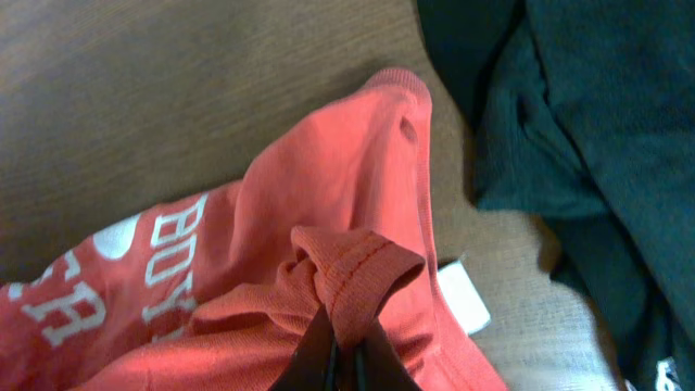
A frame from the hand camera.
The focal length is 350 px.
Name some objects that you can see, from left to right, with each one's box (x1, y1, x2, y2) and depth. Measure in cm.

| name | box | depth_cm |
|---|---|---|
| dark green cloth | [418, 0, 695, 390] | 14.8 |
| white tag | [437, 260, 491, 335] | 18.5 |

